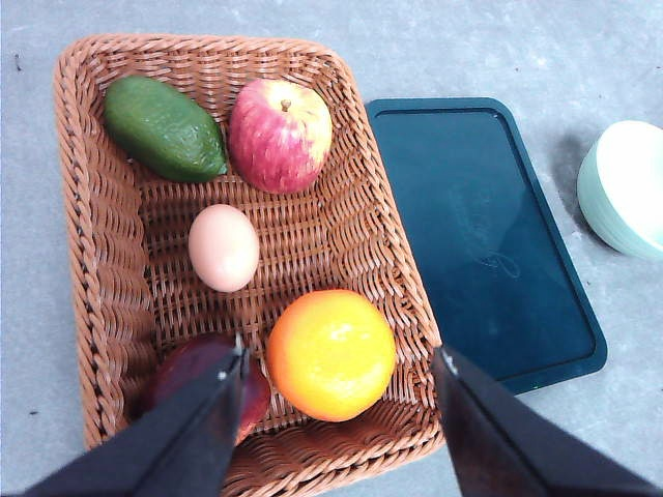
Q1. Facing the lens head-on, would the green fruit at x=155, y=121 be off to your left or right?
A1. Right.

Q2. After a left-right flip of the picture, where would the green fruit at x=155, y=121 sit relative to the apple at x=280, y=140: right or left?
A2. Right.

